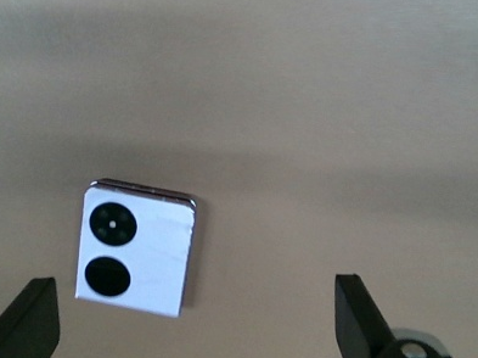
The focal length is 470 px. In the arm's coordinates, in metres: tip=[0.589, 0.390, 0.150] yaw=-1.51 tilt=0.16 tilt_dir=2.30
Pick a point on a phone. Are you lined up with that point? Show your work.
Phone: pixel (139, 247)
Spot straight below the gripper: (236, 158)
Offset right in the picture ≈ -0.062 m
Offset up in the picture ≈ -0.055 m
Picture right, in the arm's axes = (cos(yaw), sin(yaw)) = (cos(-1.51), sin(-1.51)) = (0.061, -0.998)
Picture up, in the arm's axes = (-sin(yaw), cos(yaw)) = (0.998, 0.061)
Move = offset right · picture right + offset up · picture up = -0.062 · (0.061, -0.998) + (-0.055) · (0.998, 0.061) = (-0.059, 0.059) m
New position = tip + move = (0.589, 0.390) + (-0.059, 0.059) = (0.530, 0.449) m
Length of the move = √((-0.059)² + 0.059²) = 0.083 m
Lined up (within 0.02 m)? 0.083 ≥ 0.02, so no
